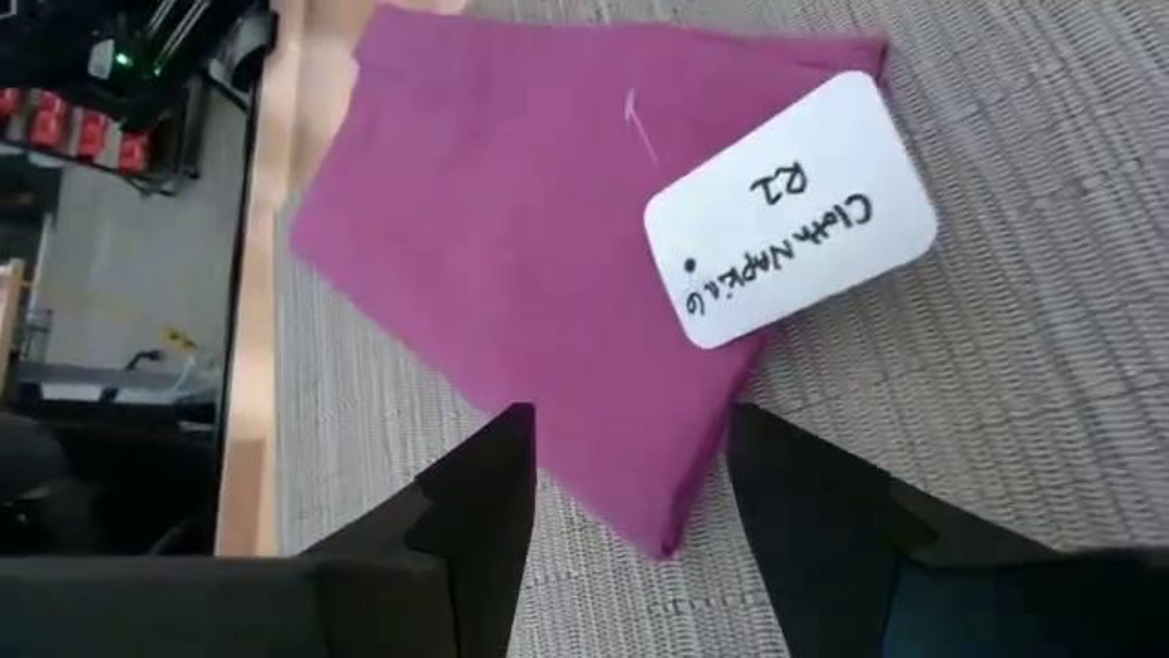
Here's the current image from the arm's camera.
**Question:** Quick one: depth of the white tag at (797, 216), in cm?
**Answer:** 10.7 centimeters

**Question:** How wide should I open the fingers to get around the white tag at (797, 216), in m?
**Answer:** 0.034 meters

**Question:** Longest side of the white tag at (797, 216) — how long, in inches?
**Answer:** 2.0 inches

